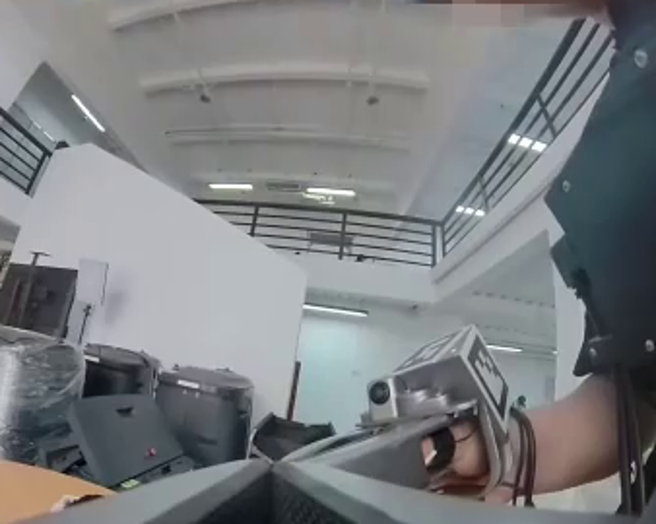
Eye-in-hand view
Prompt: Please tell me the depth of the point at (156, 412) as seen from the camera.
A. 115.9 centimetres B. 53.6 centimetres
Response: A

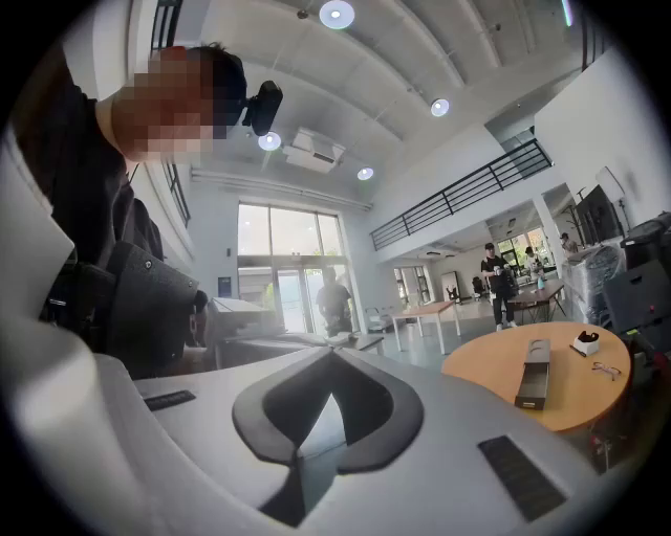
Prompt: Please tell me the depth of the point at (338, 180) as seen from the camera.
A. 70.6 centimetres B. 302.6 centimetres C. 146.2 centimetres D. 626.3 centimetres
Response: D

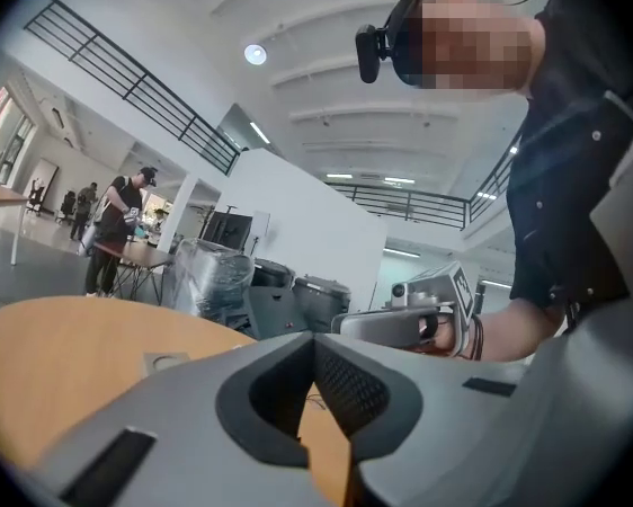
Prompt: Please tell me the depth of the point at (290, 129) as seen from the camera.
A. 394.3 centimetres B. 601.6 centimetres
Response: B

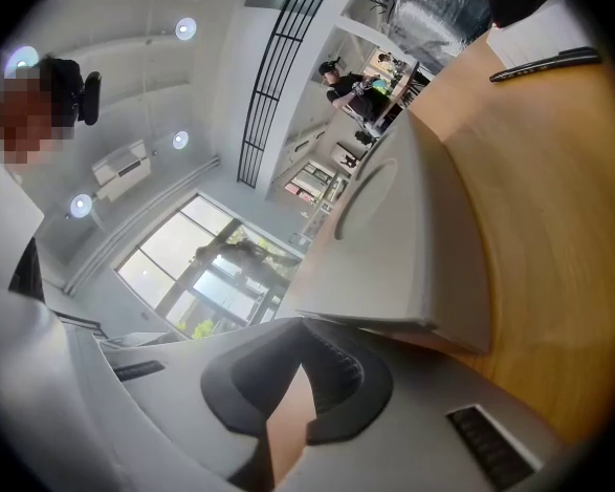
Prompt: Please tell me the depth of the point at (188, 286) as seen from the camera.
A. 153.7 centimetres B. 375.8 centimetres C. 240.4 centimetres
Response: B

